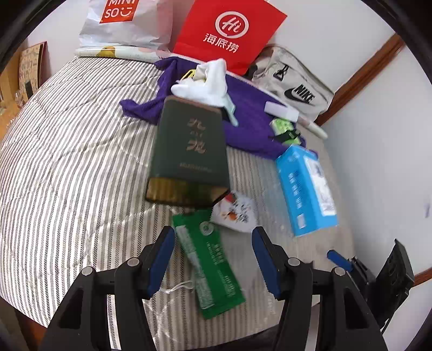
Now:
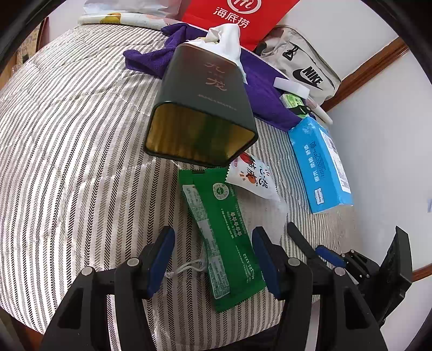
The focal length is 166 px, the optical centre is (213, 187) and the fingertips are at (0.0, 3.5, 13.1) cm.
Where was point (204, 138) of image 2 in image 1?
[192, 187]
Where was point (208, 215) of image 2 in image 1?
[196, 248]
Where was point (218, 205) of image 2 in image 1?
[204, 240]
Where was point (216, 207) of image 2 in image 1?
[203, 241]
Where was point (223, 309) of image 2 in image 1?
[210, 317]
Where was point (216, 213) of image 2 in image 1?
[202, 246]
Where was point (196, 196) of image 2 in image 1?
[187, 234]
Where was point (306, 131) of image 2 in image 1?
[291, 160]
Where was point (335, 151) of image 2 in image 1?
[320, 175]
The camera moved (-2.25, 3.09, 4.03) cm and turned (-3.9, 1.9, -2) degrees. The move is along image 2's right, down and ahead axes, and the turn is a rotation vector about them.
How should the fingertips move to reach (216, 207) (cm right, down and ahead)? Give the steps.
Same point in image 1: (203, 241)
Lens distortion: too large to triangulate
Depth by eye ≈ 14.1 cm
Right of the camera = (x - centre x) × depth / focal length = (216 - 213) × 14.1 / 166 = 0.3 cm
Down from the camera = (y - centre y) × depth / focal length = (207 - 187) × 14.1 / 166 = 1.7 cm
From the fingertips = (right, down, depth) - fingertips = (0.3, 1.7, 14.1) - (0.0, 3.5, 13.1) = (0.3, -1.8, 1.0) cm
Would closing now pinch that exact spot? maybe
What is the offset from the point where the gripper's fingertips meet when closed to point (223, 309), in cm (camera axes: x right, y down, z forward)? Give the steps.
Same point in image 1: (210, 317)
Lens distortion: too large to triangulate
Depth by eye ≈ 11.1 cm
Right of the camera ≈ 0.9 cm
Down from the camera ≈ 10.2 cm
From the fingertips = (right, down, depth) - fingertips = (0.9, 10.2, 11.1) - (0.0, 3.5, 13.1) = (0.9, 6.7, -2.0) cm
Would closing now pinch that exact spot? no
